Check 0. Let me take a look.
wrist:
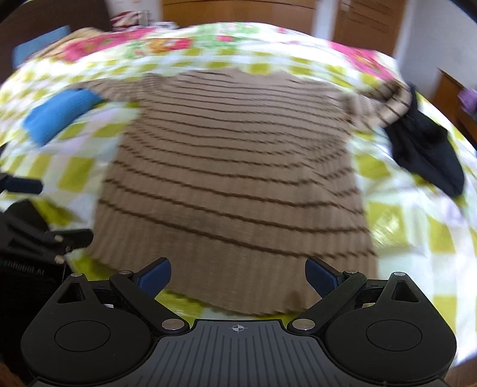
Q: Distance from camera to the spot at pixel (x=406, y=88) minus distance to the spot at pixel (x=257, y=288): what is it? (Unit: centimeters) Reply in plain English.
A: 9.4 centimetres farther.
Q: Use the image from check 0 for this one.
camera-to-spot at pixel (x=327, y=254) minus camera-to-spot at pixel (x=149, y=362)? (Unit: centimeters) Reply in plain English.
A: The spot at pixel (x=327, y=254) sits 14.7 centimetres further back.
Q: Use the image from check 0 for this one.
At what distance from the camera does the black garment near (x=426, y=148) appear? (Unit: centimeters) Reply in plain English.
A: Close to 24.1 centimetres.
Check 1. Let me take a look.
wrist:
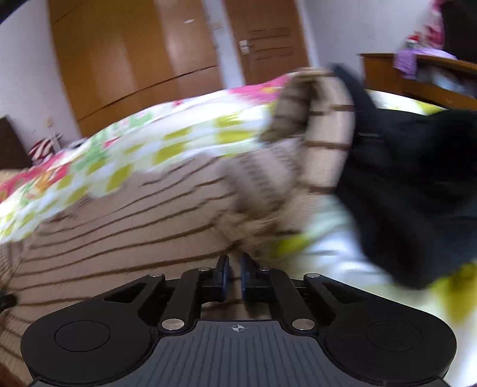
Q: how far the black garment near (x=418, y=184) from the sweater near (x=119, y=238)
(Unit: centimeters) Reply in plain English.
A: It's about 25.3 centimetres.
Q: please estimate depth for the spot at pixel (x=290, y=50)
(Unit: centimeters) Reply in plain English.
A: 218.3 centimetres or so.
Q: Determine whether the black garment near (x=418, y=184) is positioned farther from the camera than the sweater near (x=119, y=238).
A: no
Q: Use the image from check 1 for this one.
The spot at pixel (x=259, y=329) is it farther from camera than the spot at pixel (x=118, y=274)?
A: no
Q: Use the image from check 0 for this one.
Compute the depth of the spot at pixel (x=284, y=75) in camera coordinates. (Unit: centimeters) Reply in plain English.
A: Roughly 44.0 centimetres.
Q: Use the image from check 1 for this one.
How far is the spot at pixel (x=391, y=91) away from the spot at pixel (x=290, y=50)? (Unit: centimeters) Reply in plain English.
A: The distance is about 191.5 centimetres.
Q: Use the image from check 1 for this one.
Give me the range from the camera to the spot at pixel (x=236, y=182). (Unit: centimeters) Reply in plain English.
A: Roughly 16.7 centimetres.
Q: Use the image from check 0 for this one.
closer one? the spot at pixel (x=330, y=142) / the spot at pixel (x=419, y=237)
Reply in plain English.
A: The spot at pixel (x=419, y=237) sits closer.
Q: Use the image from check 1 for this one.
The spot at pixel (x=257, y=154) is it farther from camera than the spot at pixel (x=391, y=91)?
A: no
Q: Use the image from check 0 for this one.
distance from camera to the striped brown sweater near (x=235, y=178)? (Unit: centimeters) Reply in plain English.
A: It's about 24.4 centimetres away.
